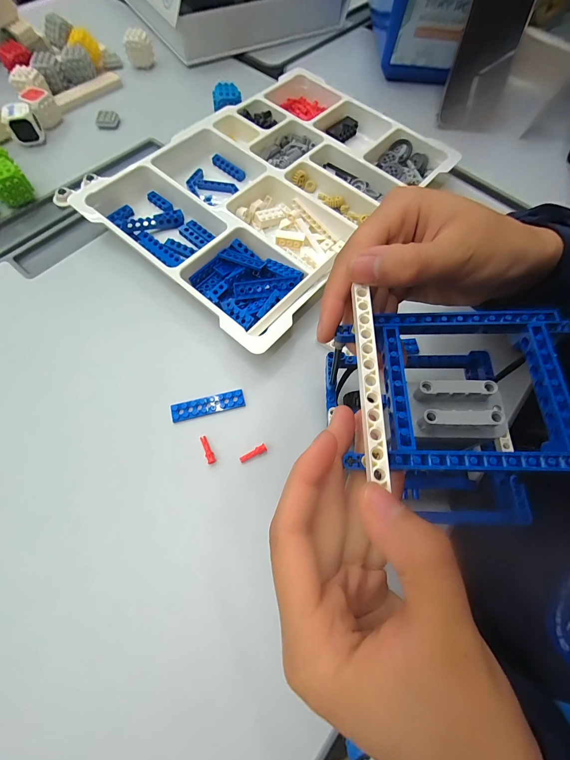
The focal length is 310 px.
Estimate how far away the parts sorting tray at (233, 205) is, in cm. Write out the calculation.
Opposite edges: (55, 202), (458, 154)
True size ≈ 46.5 cm
Apparent size = √((458 − 55)² + (202 − 154)²) = 406 px
Distance = focal length × true size / apparent size = 310 × 46.5 / 406 = 35.5 cm
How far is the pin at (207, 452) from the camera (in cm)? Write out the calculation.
Opposite edges: (202, 435), (212, 464)
True size ≈ 2.6 cm
Apparent size = √((212 − 202)² + (464 − 435)²) = 31 px
Distance = focal length × true size / apparent size = 310 × 2.6 / 31 = 26.0 cm
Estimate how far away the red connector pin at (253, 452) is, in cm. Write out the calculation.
Opposite edges: (239, 461), (266, 446)
True size ≈ 2.6 cm
Apparent size = √((266 − 239)² + (461 − 446)²) = 31 px
Distance = focal length × true size / apparent size = 310 × 2.6 / 31 = 26.0 cm
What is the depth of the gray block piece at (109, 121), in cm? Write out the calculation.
Opposite edges: (95, 120), (120, 120)
True size ≈ 3.3 cm
Apparent size = 120 − 95 = 25 px
Distance = focal length × true size / apparent size = 310 × 3.3 / 25 = 40.9 cm
